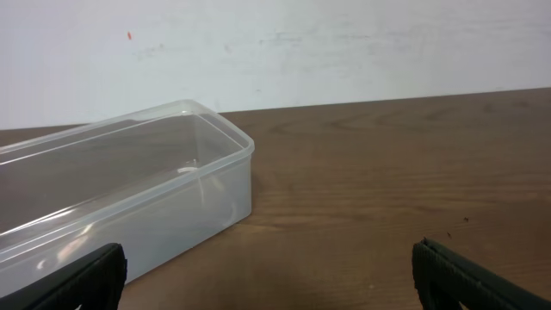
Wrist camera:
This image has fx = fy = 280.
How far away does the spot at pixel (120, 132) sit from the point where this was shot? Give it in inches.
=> 13.7 in.
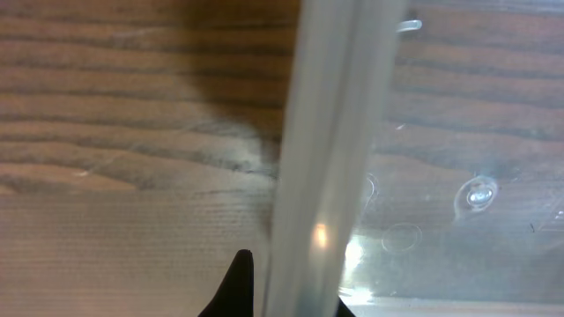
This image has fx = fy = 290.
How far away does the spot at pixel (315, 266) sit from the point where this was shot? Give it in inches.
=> 6.2 in.
